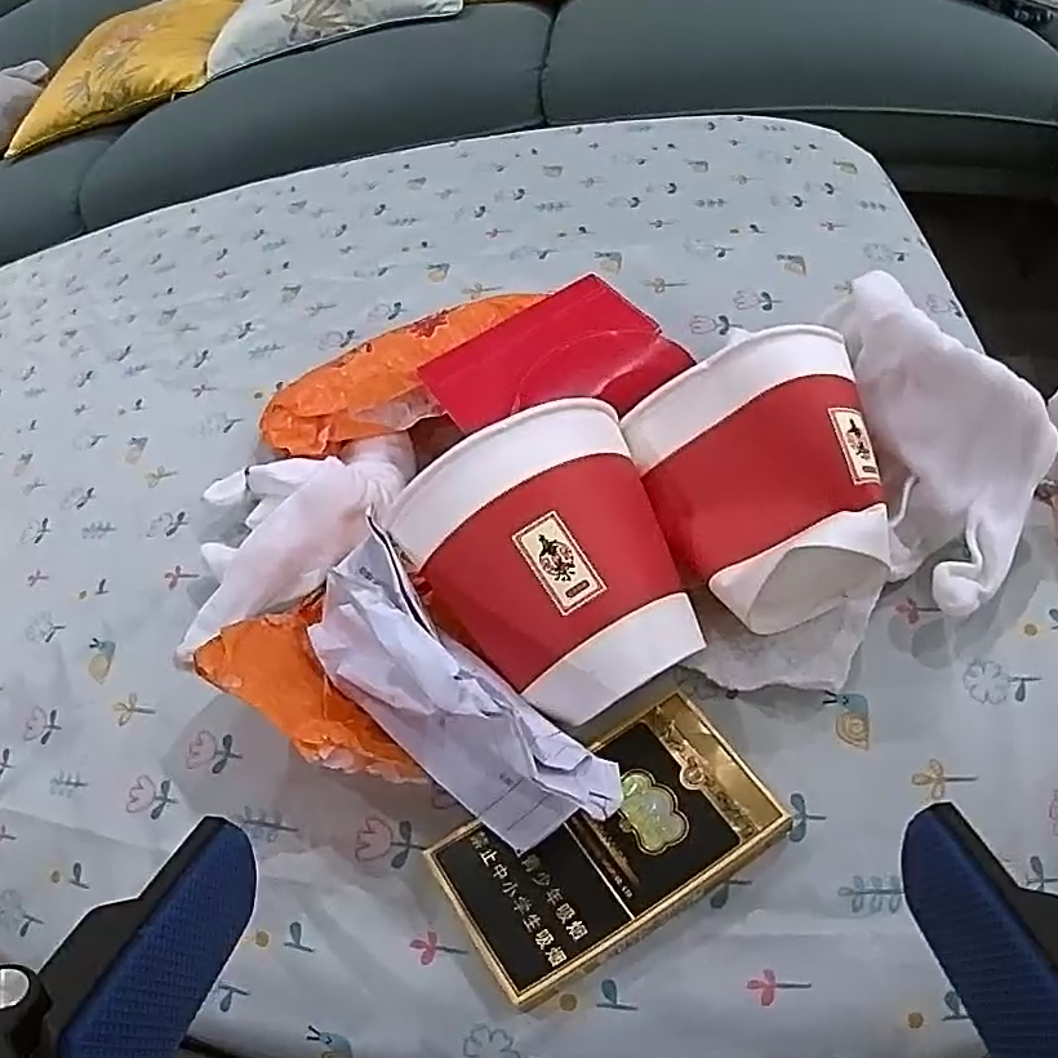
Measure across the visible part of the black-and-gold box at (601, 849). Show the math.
True size ≈ 9.5 cm
Edge pixels: (470, 934), (740, 760)
Size in the image = √((740 - 470)² + (934 - 760)²) = 321 px
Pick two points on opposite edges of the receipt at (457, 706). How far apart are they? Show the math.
True size ≈ 10.2 cm
Edge pixels: (327, 576), (568, 817)
Size in the image = √((568 - 327)² + (817 - 576)²) = 341 px
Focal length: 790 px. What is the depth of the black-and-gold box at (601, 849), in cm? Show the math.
Distance from the camera = focal length · true size / size in the image = 790 · 9.5 / 321 = 23.4 cm
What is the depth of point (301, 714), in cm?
23.2
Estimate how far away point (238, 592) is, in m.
0.282
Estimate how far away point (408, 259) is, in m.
0.444
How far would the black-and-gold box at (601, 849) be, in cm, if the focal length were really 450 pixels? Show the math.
Distance from the camera = focal length · true size / size in the image = 450 · 9.5 / 321 = 13.3 cm
